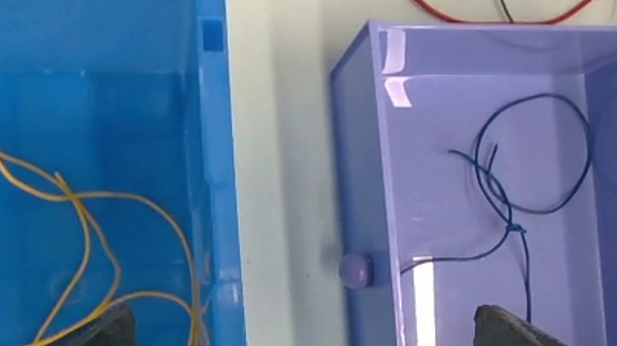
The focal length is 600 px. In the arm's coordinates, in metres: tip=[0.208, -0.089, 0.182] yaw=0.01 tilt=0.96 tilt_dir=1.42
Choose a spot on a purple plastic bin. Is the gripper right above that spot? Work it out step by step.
Purple plastic bin: pixel (414, 89)
Spot straight below the gripper: (236, 303)
Error right in the picture ≈ 0.102 m
Error up in the picture ≈ 0.121 m
Picture right, in the arm's axes = (cos(yaw), sin(yaw)) = (cos(0.01), sin(0.01)) = (1.000, 0.010)
Picture up, in the arm's axes = (-sin(yaw), cos(yaw)) = (-0.010, 1.000)
Move = error right * picture right + error up * picture up = 0.102 * (1.000, 0.010) + 0.121 * (-0.010, 1.000) = (0.101, 0.122) m
New position = tip + move = (0.208, -0.089) + (0.101, 0.122) = (0.309, 0.033) m
Length of the move = sqrt(0.101^2 + 0.122^2) = 0.158 m
Lined up (within 0.02 m)? 0.158 >= 0.02, so no
